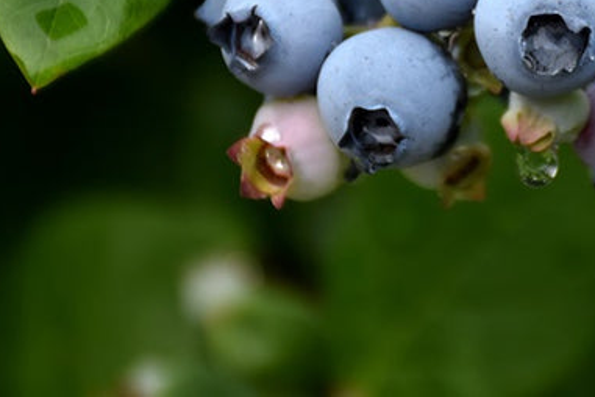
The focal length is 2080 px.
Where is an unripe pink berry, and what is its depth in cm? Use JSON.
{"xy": [288, 153], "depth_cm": 21.6}
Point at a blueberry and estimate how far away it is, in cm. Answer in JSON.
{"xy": [548, 24], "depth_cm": 20.1}
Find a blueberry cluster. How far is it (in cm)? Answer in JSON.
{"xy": [483, 30], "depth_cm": 20.3}
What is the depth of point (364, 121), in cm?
20.6
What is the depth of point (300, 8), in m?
0.213
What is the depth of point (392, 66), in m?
0.206
